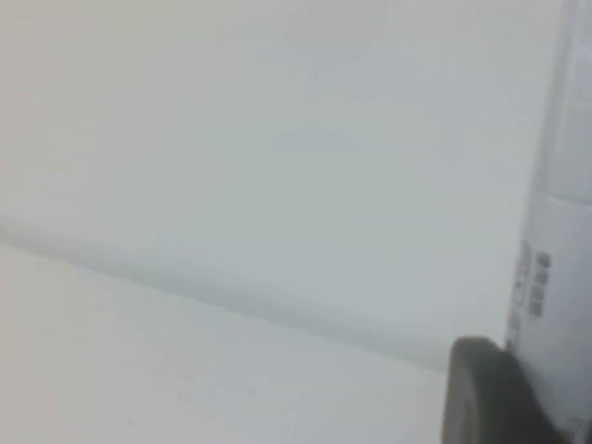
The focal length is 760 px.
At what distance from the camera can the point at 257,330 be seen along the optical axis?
58.7 cm

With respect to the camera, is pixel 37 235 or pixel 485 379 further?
pixel 37 235

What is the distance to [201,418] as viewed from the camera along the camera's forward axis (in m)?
0.47

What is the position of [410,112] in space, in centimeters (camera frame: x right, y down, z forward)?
(6.7, -6.4, 45.7)

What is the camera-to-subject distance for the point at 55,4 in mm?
575

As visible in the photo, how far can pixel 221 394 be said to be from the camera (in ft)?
1.62

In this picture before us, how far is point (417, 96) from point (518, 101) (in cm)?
5.7

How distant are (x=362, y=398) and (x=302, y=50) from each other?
0.22 metres

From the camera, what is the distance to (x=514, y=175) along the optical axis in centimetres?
44.1

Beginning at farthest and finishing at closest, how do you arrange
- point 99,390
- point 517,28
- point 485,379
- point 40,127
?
point 40,127
point 99,390
point 517,28
point 485,379

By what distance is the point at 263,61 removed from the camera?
0.50 m

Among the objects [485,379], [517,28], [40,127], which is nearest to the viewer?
[485,379]

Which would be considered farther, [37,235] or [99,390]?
[37,235]

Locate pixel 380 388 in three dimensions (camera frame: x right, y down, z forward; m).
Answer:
(0.055, 0.109, 0.498)

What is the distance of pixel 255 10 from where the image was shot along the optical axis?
0.48 m

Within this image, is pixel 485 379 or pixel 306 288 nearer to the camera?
pixel 485 379

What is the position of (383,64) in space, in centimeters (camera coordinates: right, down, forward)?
(5.1, -9.2, 45.3)

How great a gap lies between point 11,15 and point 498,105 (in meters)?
0.40

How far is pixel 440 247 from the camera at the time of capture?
0.49 m

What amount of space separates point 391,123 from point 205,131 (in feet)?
0.49

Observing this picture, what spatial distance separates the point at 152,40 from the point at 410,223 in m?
0.22

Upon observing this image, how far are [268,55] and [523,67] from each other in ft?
0.53

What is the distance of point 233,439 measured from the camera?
44.5 cm
